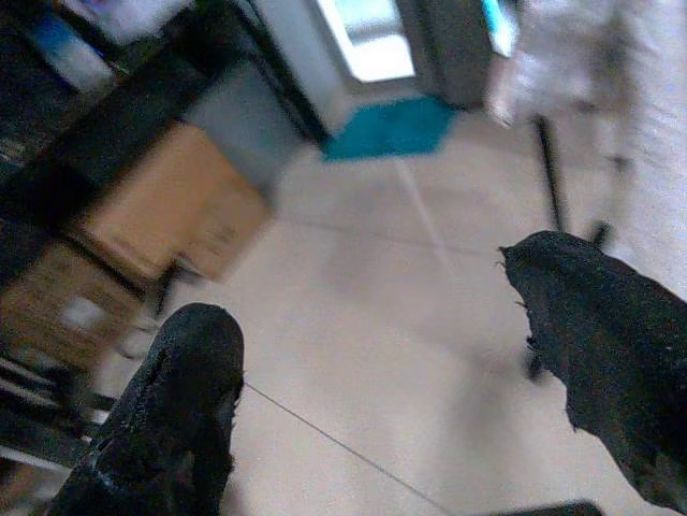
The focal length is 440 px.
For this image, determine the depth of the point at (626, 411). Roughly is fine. Approximately 7 cm.
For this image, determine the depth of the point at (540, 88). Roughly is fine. Approximately 42 cm.
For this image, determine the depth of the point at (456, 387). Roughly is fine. Approximately 87 cm.
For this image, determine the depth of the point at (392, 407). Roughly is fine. Approximately 89 cm.
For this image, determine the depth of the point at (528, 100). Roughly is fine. Approximately 44 cm.
